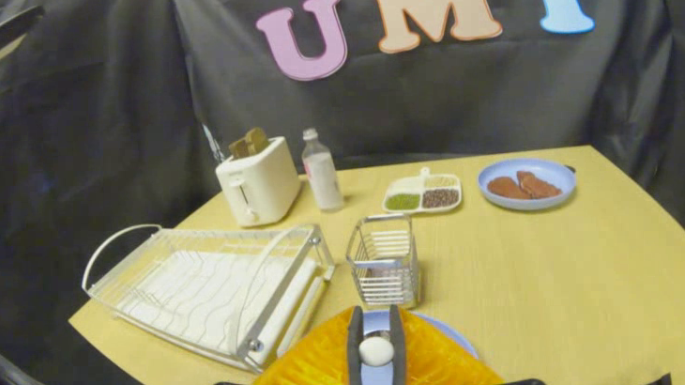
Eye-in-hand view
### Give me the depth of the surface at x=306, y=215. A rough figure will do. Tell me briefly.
The depth is 68 cm.

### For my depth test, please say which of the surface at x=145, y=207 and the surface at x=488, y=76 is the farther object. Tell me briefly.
That's the surface at x=145, y=207.

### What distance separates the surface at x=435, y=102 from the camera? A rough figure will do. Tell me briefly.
Close to 80 cm.

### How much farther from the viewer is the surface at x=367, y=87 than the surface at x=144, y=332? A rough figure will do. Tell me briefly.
Looks like 43 cm.

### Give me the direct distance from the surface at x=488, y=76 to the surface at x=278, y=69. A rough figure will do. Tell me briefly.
They're about 65 cm apart.

